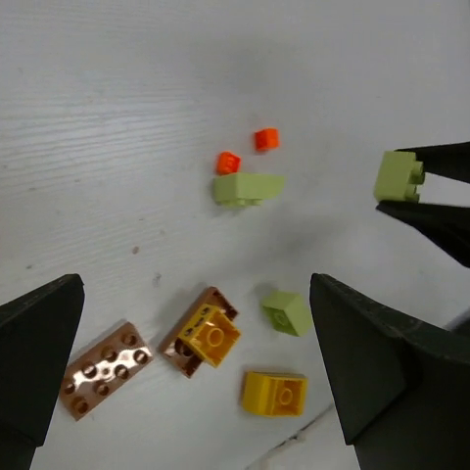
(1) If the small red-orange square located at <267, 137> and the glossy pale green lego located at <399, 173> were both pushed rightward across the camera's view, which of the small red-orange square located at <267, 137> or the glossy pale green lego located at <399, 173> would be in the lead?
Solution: the glossy pale green lego
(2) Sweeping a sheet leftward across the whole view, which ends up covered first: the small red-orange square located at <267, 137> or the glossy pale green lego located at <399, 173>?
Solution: the glossy pale green lego
